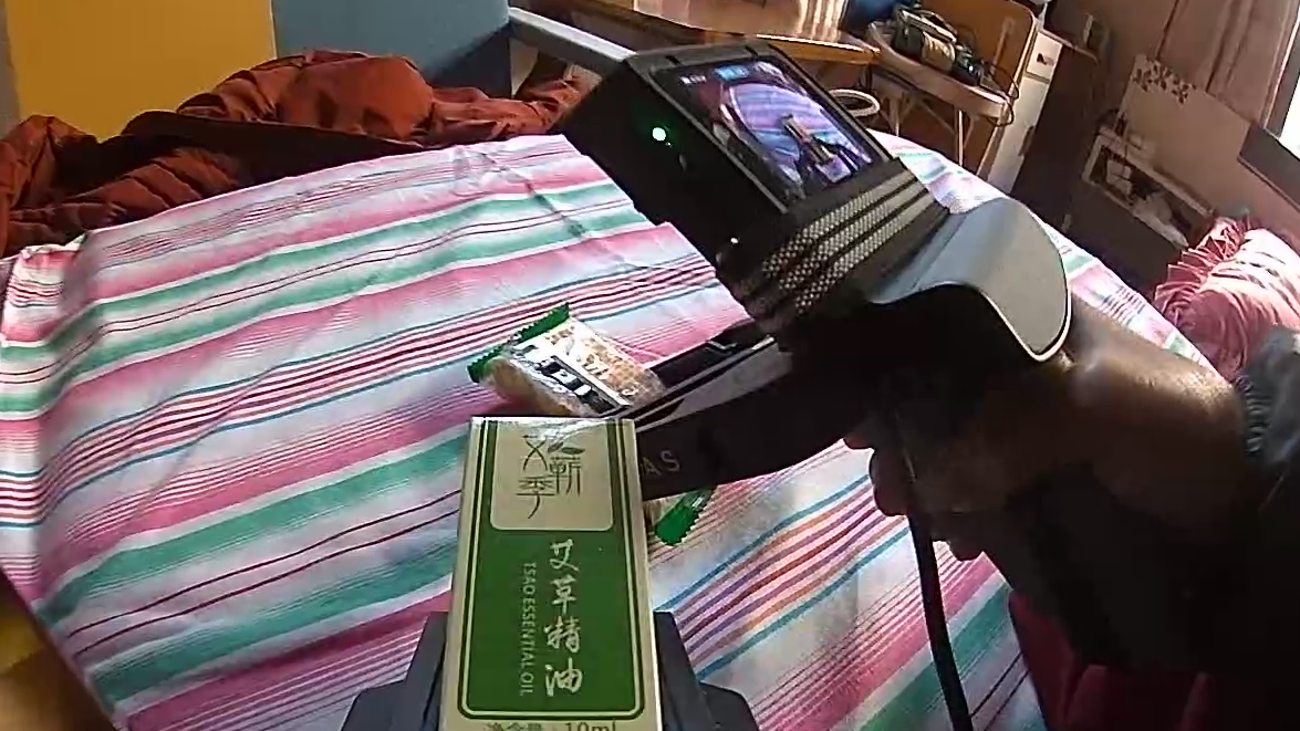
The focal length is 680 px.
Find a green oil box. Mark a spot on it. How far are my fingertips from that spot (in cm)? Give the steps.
Where the fingertips would meet: at (547, 628), depth: about 13.1 cm
Green oil box: at (550, 608), depth: about 10.3 cm
Ahead = object depth - fingertip depth = 10.3 - 13.1 = -2.8 cm
Right of the fingertips: about 0.1 cm
Down from the fingertips: about -1.0 cm
Total distance = sqrt(ahead^2 + right^2 + down^2) = sqrt((-2.8)^2 + 0.1^2 + (-1.0)^2) = 3.0 cm
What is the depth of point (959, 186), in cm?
57.2
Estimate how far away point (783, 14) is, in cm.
120.4
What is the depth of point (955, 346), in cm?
11.5
